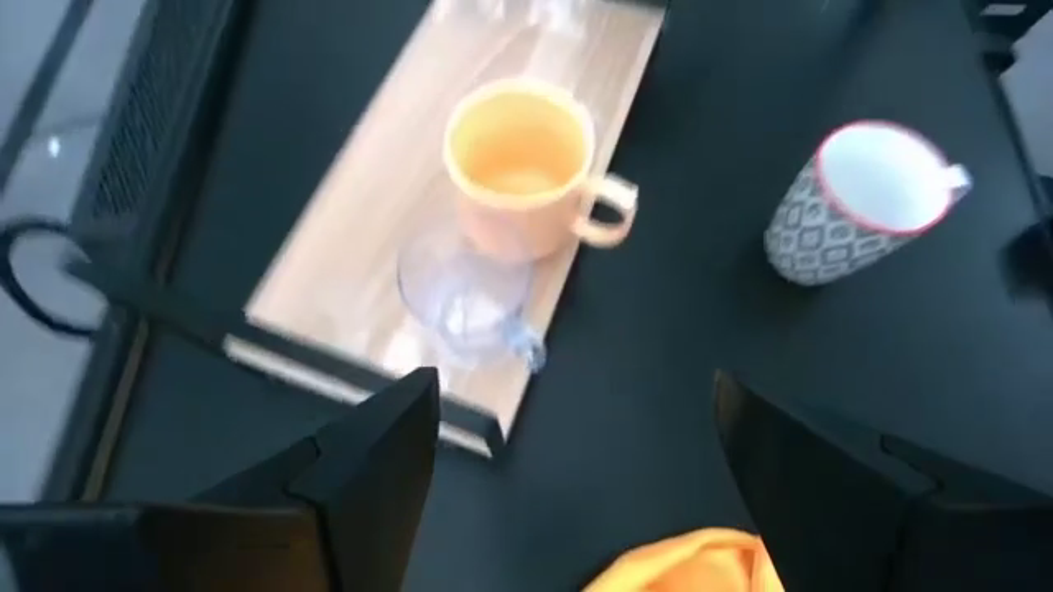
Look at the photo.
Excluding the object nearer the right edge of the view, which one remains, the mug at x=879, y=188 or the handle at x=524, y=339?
the handle
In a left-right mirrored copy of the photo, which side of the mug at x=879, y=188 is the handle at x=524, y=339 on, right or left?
right
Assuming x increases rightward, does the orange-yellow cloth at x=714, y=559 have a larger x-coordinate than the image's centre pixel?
yes
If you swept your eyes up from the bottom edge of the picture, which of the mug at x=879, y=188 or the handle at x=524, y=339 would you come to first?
the handle
